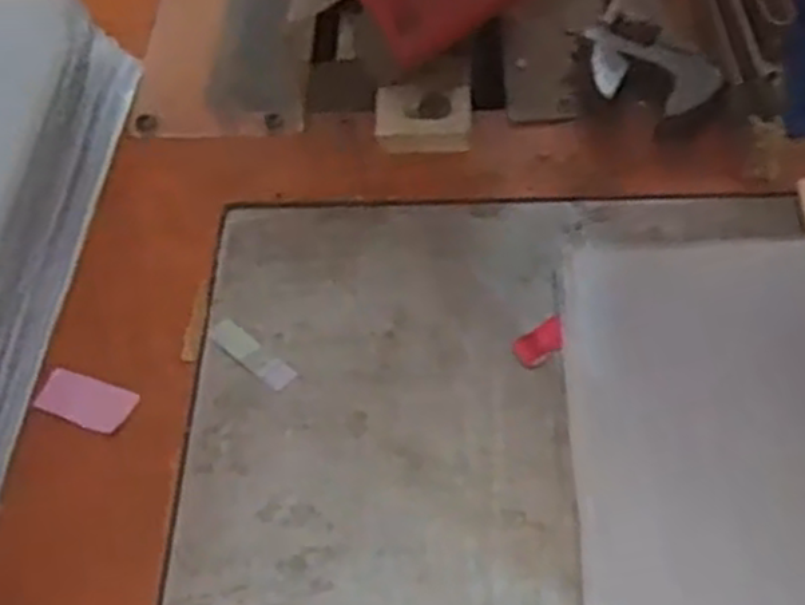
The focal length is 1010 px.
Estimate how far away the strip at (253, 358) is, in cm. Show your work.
Edge pixels: (214, 324), (288, 384)
Physical size ≈ 3.5 cm
Size in the image = √((288 - 214)² + (384 - 324)²) = 95 px
Depth = focal length · physical size / size in the image = 1010 · 3.5 / 95 = 37.2 cm
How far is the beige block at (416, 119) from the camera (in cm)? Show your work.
Edge pixels: (375, 119), (471, 118)
Physical size ≈ 4.1 cm
Size in the image = √((471 - 375)² + (119 - 118)²) = 96 px
Depth = focal length · physical size / size in the image = 1010 · 4.1 / 96 = 43.1 cm
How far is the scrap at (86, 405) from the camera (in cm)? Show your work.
Edge pixels: (42, 387), (128, 416)
Physical size ≈ 3.2 cm
Size in the image = √((128 - 42)² + (416 - 387)²) = 91 px
Depth = focal length · physical size / size in the image = 1010 · 3.2 / 91 = 35.5 cm
